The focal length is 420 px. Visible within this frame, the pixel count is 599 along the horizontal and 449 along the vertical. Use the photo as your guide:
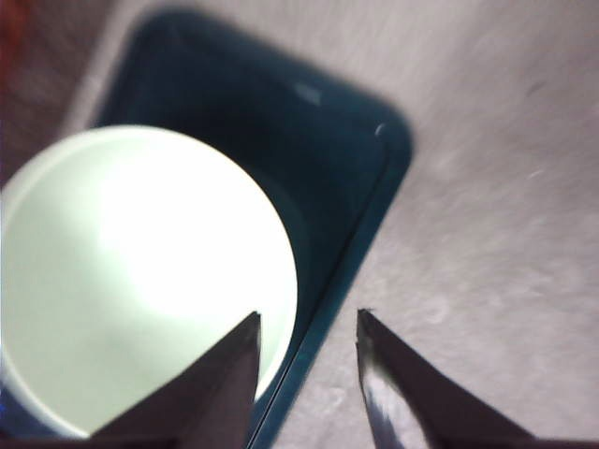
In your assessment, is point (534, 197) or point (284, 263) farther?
point (534, 197)

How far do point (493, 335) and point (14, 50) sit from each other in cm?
29.7

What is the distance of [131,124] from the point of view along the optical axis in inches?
8.89

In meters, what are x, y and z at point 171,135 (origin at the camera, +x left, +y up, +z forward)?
(0.054, 0.035, 0.168)

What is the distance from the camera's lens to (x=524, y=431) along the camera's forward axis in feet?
0.227

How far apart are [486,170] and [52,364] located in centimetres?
23.0

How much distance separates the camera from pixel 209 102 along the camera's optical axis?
223mm

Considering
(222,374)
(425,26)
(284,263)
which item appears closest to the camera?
(222,374)

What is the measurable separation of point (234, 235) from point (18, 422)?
0.171 m

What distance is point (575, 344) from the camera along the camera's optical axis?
22.4 centimetres

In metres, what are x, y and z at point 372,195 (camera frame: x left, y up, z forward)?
(-0.034, 0.015, 0.221)

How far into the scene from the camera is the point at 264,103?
223 millimetres

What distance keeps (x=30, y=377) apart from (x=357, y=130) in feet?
0.623

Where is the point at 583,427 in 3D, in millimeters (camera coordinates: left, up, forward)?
(-148, -109, 226)

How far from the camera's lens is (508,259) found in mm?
224

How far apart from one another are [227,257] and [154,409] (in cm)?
13.9

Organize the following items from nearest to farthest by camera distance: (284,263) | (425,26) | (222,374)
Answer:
(222,374), (284,263), (425,26)

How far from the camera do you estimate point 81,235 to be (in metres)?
0.199

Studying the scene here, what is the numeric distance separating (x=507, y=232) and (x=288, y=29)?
0.514 ft

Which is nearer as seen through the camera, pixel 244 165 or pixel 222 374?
pixel 222 374

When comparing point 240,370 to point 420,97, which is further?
point 420,97

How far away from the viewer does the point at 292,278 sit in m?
0.168

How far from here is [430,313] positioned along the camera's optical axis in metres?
0.227
